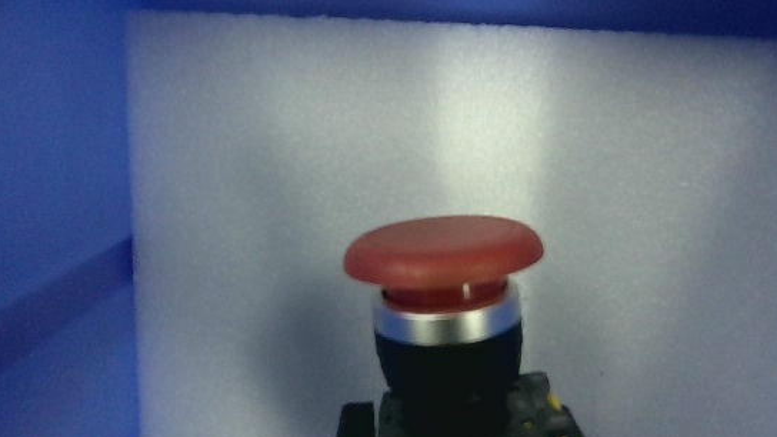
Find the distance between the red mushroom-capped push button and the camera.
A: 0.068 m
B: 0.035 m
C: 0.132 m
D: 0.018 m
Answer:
C
